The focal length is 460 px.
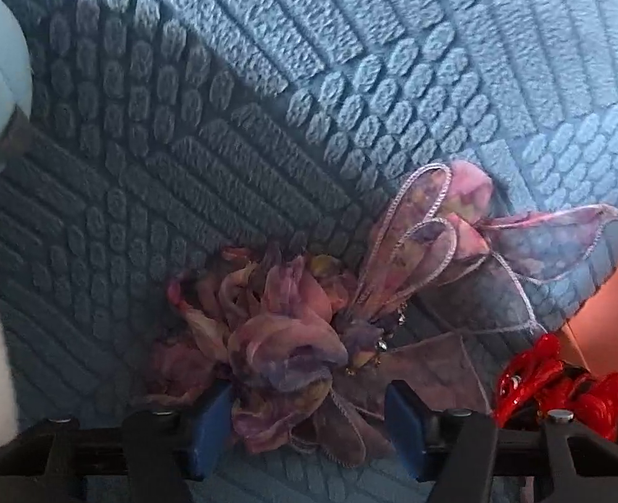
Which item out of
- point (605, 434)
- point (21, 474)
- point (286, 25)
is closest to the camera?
point (21, 474)

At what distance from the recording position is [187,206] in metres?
0.158

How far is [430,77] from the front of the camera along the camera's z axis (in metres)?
0.134

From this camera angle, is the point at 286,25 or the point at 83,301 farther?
the point at 83,301

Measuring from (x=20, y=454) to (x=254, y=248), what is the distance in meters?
0.118

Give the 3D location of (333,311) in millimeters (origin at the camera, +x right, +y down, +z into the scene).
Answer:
(9, 22, 171)

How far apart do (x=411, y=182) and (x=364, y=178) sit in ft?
0.060

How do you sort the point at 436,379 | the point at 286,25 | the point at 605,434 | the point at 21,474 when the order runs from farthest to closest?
the point at 436,379 > the point at 605,434 > the point at 286,25 > the point at 21,474

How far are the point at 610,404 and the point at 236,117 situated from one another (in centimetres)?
17.9

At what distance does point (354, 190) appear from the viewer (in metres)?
0.169

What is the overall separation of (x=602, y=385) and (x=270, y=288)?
0.144m

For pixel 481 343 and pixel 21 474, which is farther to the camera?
pixel 481 343

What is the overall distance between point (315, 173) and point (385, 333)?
0.071 metres

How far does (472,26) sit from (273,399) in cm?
13.5

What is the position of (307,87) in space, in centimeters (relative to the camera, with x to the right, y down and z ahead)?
(-0.1, -4.9, 13.4)

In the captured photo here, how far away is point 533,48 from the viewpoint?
0.417 ft

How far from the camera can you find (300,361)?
15.0cm

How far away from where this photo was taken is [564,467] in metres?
0.070

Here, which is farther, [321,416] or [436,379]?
[436,379]

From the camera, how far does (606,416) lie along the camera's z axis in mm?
152

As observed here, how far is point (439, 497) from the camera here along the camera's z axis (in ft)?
0.217

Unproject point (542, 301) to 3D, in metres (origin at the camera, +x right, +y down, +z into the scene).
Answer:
(0.124, 0.025, 0.223)

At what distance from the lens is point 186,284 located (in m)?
0.173
